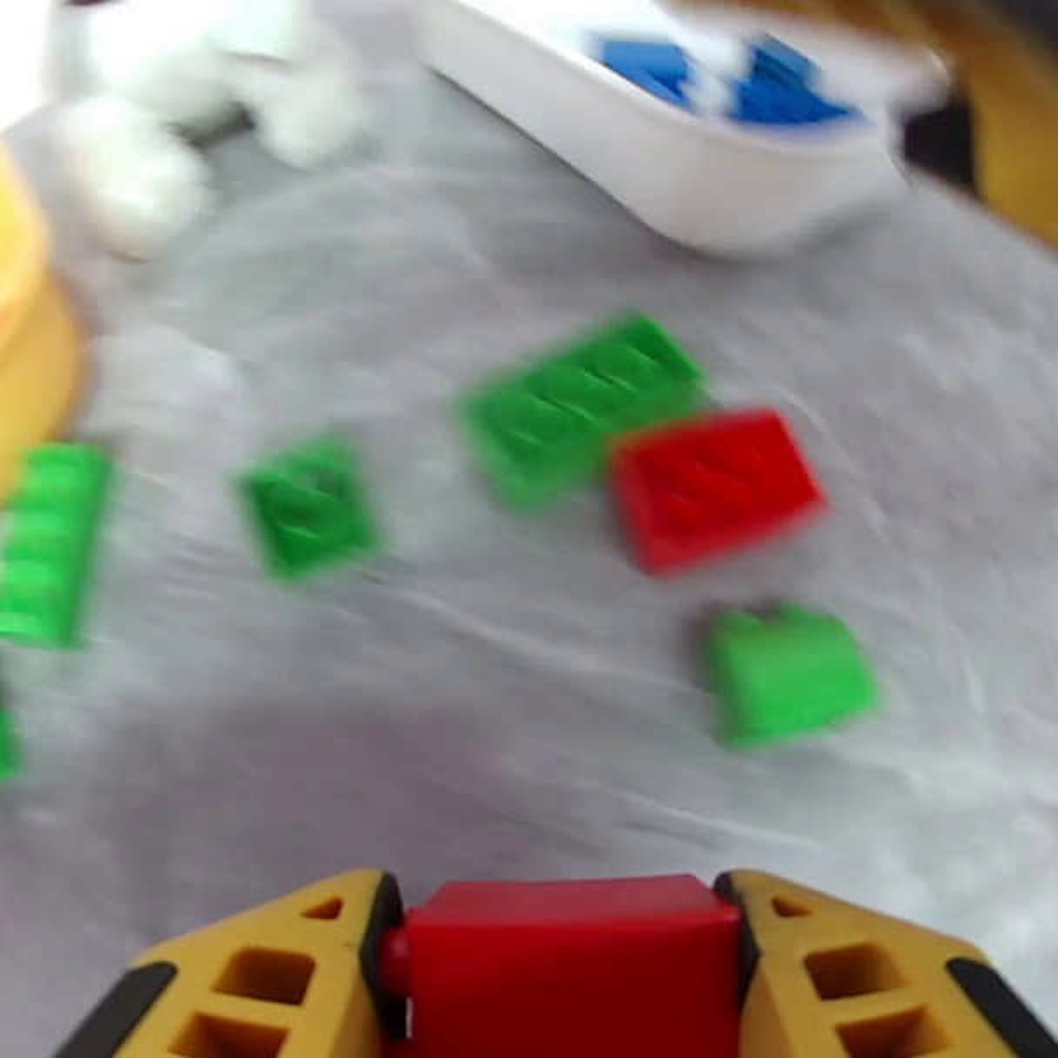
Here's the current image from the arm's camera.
<question>In top-left-origin pixel coordinates, is the y of the plush husky minus the y of the red lego at (707, 486) positive or negative?
A: positive
B: negative</question>
<answer>B: negative</answer>
<question>Which way would a fan aimed from the plush husky at the red lego at (707, 486) push the air, right or left as seen by the camera?
A: right
B: left</question>
<answer>A: right</answer>
<question>To help someone find the plush husky, should I tell them to look right of the red lego at (707, 486) in the image?
A: yes
B: no</question>
<answer>B: no</answer>
